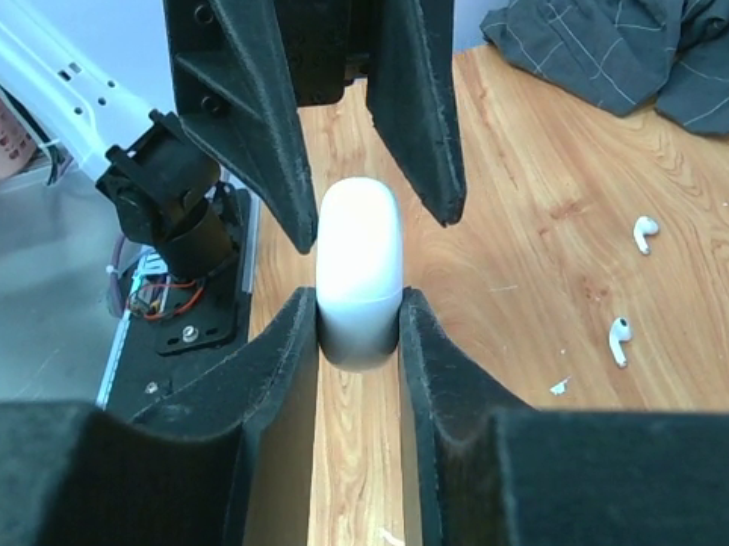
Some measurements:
The worktop sits 54 cm from the camera.
The charging case sits 13 cm from the camera.
The cloth sits 56 cm from the camera.
The earbuds sits 45 cm from the camera.
The span of the charging case from edge to edge is 2 cm.
